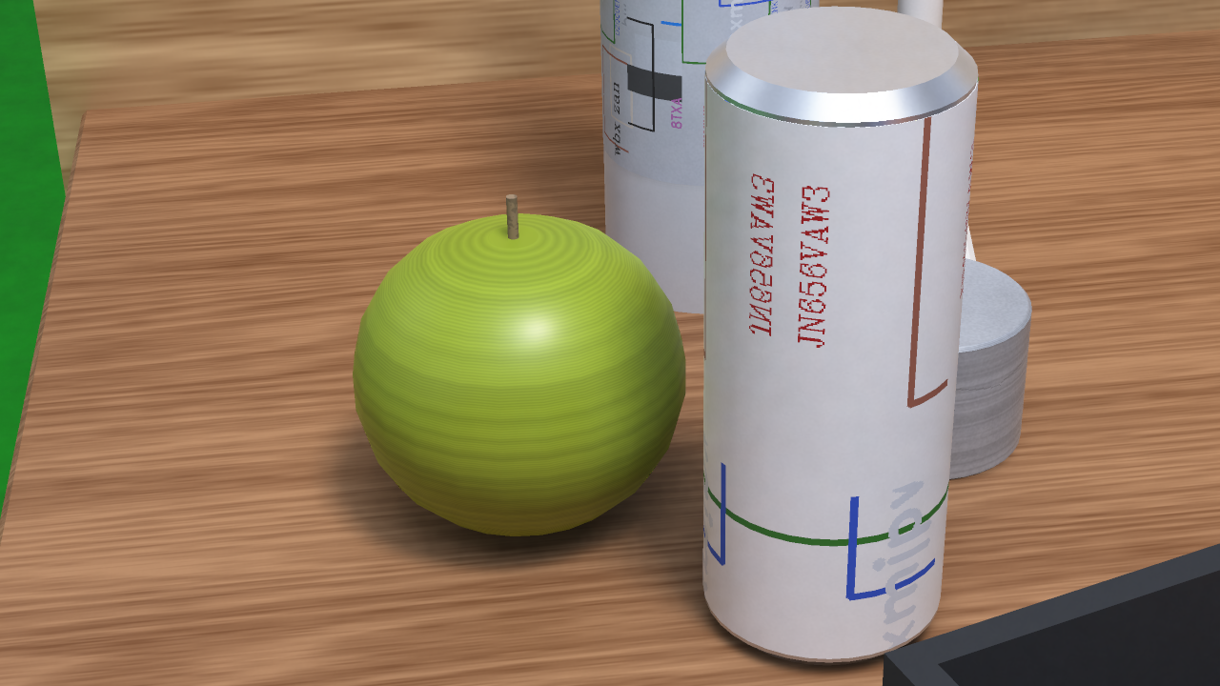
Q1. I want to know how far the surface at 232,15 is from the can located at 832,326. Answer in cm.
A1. about 36.9 cm

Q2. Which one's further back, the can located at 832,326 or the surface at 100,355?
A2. the surface at 100,355

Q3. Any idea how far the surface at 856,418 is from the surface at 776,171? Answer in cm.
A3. about 5.6 cm

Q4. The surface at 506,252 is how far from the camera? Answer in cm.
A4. about 47.1 cm

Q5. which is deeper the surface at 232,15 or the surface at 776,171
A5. the surface at 232,15

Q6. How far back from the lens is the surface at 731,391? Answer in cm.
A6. about 42.8 cm

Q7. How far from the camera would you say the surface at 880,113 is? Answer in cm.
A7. about 38.7 cm

